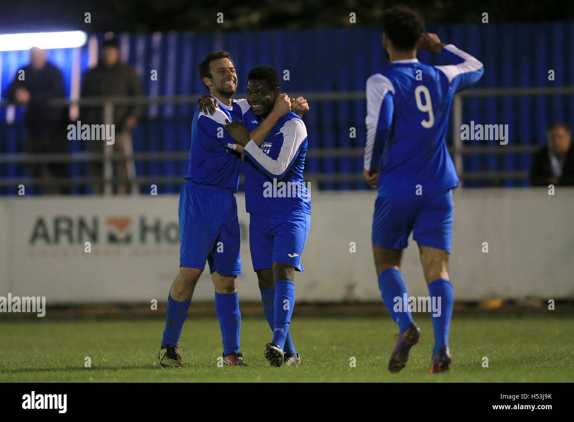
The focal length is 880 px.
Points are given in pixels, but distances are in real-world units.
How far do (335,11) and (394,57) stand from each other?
1173cm

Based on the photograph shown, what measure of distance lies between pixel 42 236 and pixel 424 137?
25.3ft

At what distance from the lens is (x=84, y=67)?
14.9 m

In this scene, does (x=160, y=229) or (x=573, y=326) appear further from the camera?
(x=160, y=229)

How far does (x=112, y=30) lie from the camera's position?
60.3 feet

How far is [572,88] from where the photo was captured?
37.8ft

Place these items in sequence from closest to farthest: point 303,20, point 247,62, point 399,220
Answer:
point 399,220
point 247,62
point 303,20

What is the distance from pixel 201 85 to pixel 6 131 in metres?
3.12

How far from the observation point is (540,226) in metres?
11.2

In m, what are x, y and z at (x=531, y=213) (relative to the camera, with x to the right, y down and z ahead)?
(3.15, 0.03, 11.26)

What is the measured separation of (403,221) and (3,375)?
3021 mm

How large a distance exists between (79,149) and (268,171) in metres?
7.63

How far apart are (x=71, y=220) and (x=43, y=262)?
0.70 metres

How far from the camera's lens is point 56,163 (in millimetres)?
12734

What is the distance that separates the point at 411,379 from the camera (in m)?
5.28

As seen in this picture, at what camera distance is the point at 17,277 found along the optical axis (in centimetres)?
1195

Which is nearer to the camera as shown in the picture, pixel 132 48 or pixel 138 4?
pixel 132 48

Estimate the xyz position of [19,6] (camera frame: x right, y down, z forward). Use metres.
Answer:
(-5.27, -4.02, 17.23)

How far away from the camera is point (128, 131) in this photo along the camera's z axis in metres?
12.9

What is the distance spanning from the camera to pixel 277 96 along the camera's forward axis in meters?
6.77

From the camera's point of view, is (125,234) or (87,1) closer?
(125,234)

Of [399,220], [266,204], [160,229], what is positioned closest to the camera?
[399,220]
